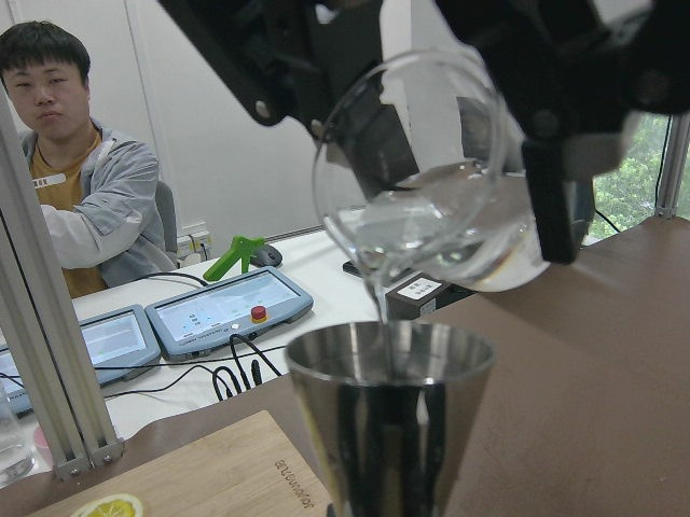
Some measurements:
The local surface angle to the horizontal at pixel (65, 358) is 90 degrees.
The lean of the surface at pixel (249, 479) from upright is 90 degrees.
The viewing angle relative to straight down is 66 degrees.
